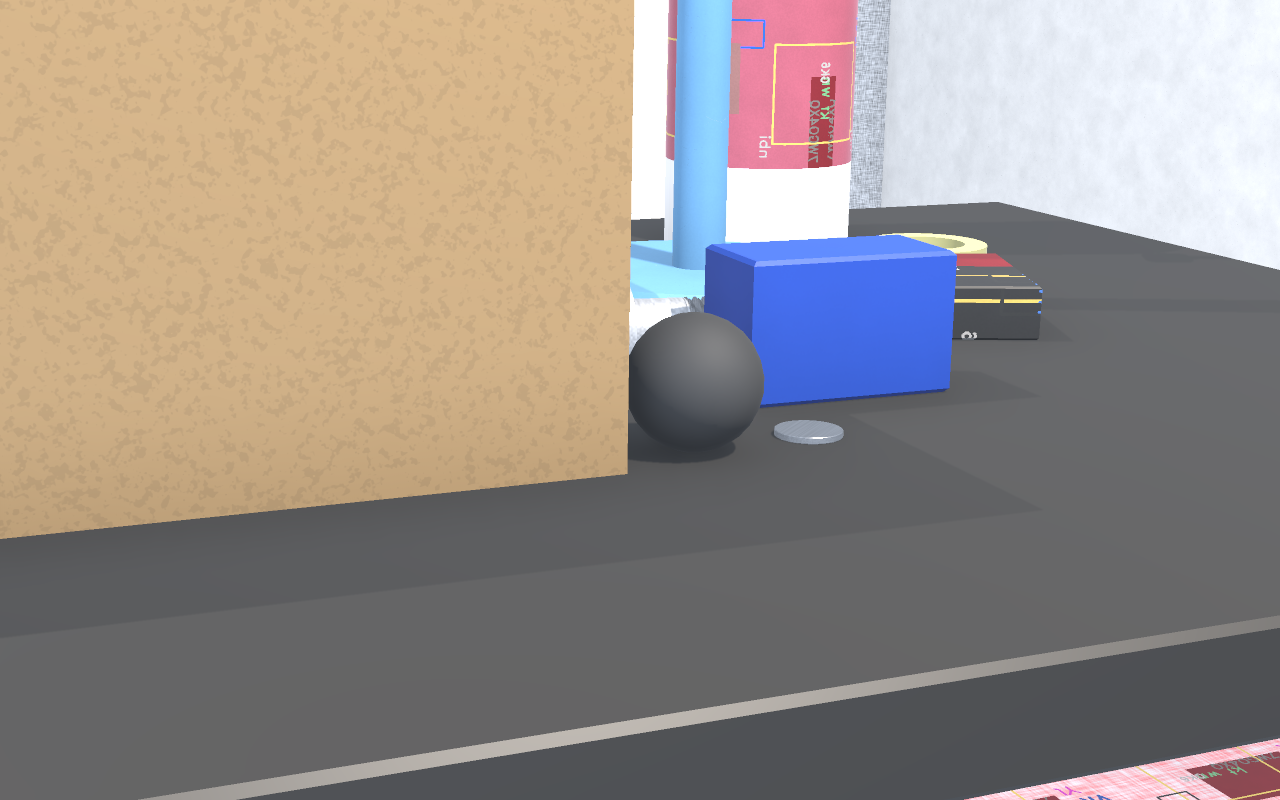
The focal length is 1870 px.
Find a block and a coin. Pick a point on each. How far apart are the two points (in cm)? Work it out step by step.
Block: pixel (839, 314), depth ≈ 58.6 cm
Coin: pixel (808, 432), depth ≈ 54.9 cm
Offset across the image ≈ 3.9 cm
Depth offset = 58.6 − 54.9 = 3.7 cm
Straight-line distance = √(offset across the image² + depth offset²) = √(3.9² + 3.7²) = 5.4 cm
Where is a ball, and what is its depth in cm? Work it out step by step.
Pixel: (694, 382)
Opposite edges: (696, 312), (696, 452)
Apparent size = 452 − 312 = 140 px
Real size ≈ 3.9 cm
Depth = focal length × real size ÷ apparent size = 1870 × 3.9 ÷ 140 = 52.1 cm
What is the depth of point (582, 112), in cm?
48.2
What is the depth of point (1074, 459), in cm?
53.3
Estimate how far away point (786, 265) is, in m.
0.574
